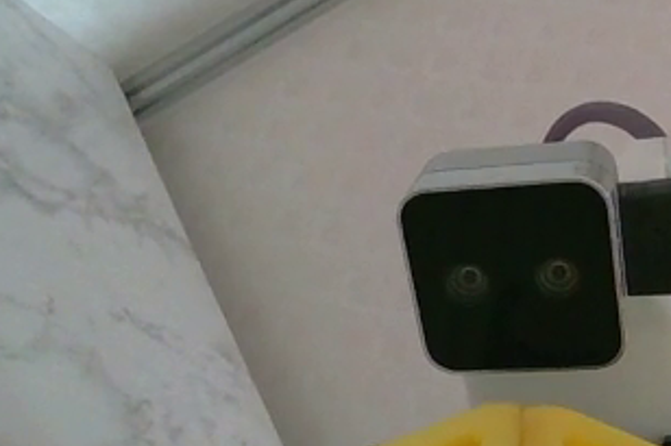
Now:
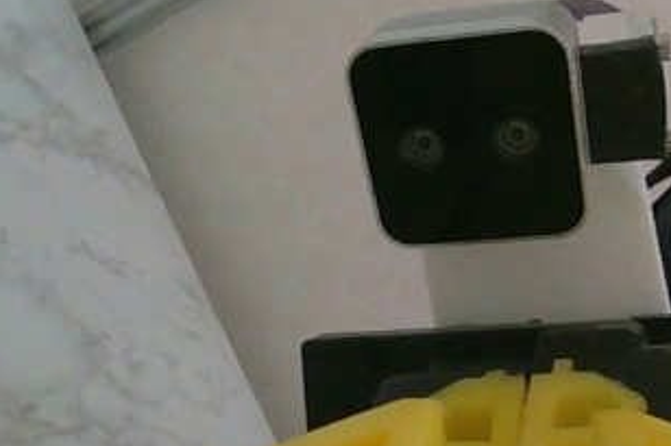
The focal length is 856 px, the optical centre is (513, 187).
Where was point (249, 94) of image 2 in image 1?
[284, 157]
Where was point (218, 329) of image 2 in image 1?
[254, 392]
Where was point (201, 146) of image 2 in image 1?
[237, 208]
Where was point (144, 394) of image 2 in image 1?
out of view
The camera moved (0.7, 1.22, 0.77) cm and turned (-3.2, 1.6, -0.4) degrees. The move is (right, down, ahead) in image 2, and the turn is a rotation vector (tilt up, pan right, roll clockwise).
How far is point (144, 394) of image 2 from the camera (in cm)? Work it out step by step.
In image 1: out of view, so can't triangulate
Depth: about 55.3 cm
